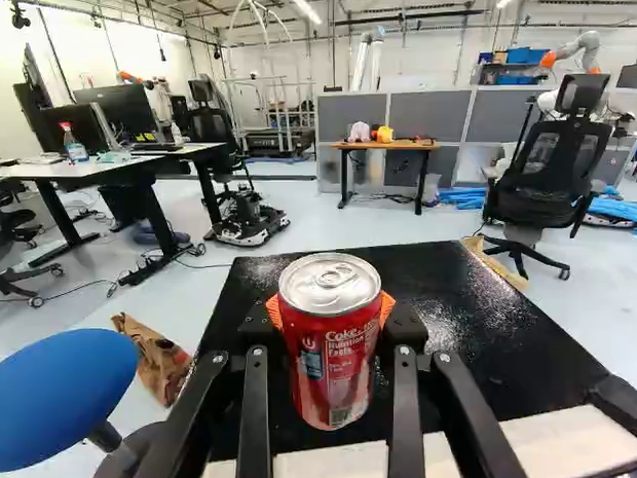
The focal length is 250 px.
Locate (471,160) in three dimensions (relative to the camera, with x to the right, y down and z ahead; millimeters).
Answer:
(1780, -908, 2828)

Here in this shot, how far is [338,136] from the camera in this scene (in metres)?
2.92

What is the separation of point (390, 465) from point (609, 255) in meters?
2.91

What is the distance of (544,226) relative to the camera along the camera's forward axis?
1529mm

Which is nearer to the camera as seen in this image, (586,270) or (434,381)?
(434,381)

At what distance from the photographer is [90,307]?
160.9 cm

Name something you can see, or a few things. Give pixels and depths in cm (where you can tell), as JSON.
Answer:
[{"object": "brown bag", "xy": [153, 359], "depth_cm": 97.8}, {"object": "red drink can", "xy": [335, 353]}]

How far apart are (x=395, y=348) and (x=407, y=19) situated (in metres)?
7.65

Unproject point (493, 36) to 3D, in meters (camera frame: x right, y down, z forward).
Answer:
(3.958, -4.580, 5.464)

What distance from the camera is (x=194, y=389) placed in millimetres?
107

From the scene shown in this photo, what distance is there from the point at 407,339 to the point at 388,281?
27.9 cm

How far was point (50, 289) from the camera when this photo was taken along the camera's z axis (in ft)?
5.97

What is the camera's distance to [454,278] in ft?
1.31

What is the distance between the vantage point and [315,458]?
19.4 cm

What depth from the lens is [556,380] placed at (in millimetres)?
237

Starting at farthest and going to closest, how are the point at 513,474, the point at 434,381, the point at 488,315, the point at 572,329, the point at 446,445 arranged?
the point at 572,329 > the point at 488,315 > the point at 446,445 > the point at 434,381 > the point at 513,474

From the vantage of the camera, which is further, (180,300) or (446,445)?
(180,300)

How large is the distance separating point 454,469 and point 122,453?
916 mm
